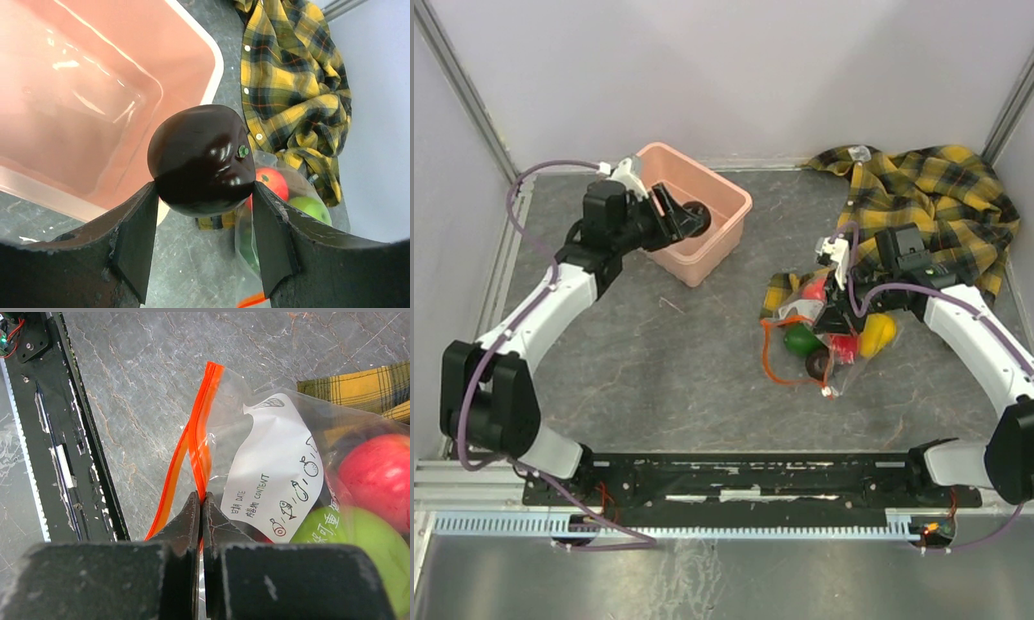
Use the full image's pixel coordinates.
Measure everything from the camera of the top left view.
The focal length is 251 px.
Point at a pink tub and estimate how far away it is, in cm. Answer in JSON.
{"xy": [77, 95], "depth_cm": 30.7}
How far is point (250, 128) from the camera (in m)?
0.500
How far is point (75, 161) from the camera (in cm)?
29.7
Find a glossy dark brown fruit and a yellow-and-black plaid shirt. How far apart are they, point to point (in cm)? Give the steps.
Glossy dark brown fruit: at (202, 160), depth ≈ 12.3 cm
Yellow-and-black plaid shirt: at (288, 83), depth ≈ 53.0 cm
Offset across the image ≈ 23.0 cm
Depth offset = 53.0 − 12.3 = 40.7 cm
Distance = √(offset across the image² + depth offset²) = √(23.0² + 40.7²) = 46.7 cm
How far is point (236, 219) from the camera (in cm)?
41.4
